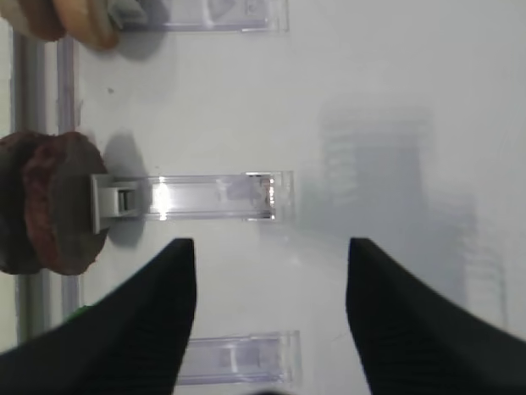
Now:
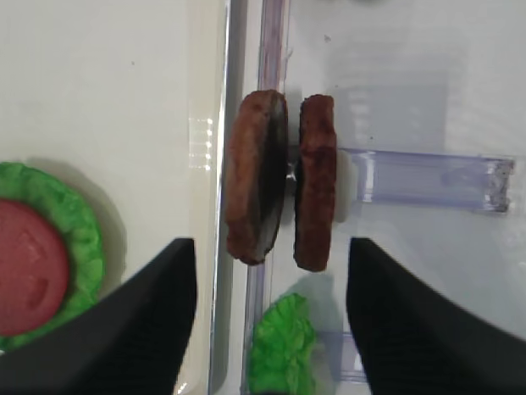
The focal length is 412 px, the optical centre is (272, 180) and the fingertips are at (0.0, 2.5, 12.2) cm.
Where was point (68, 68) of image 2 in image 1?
out of view
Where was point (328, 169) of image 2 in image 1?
[39, 184]
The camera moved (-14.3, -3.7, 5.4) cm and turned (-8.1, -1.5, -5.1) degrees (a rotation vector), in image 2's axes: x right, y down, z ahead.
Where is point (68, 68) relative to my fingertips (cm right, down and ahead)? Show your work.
Same point in image 1: out of view, so can't triangulate
Depth ≈ 26.4 cm
Right of the camera ≈ -12.9 cm
Down from the camera ≈ -7.1 cm
Offset = (right, down, depth) - fingertips = (-12.9, -7.1, 26.4) - (0.0, 2.5, 12.2) = (-12.9, -9.6, 14.2) cm
Between the fingers? no
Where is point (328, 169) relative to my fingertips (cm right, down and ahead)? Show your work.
Same point in image 1: (39, 184)
Lens distortion: small
Without the rotation = (39, 184) rotated by (8.1, 1.5, 5.1) degrees = (53, 106)
Disparity in x = 53 - 328 = -275 px
Pixels from centre = 53 - 272 = -219 px
Depth = (focal length · move right - pixels from centre · move ahead) / disparity = (412 · (-14.3) - (-219) · 5.4) / (-275) = (-5891.6 - (-1182.6)) / (-275) = -4709 / (-275) = 17.1 cm
Right of the camera = (x - centre x) · depth / focal length = (328 - 272) · 17.1 / 412 = 2.3 cm
Down from the camera = (y - centre y) · depth / focal length = (169 - 180) · 17.1 / 412 = -0.5 cm
Offset = (right, down, depth) - fingertips = (2.3, -0.5, 17.1) - (0.0, 2.5, 12.2) = (2.3, -3.0, 4.9) cm
Between the fingers? no
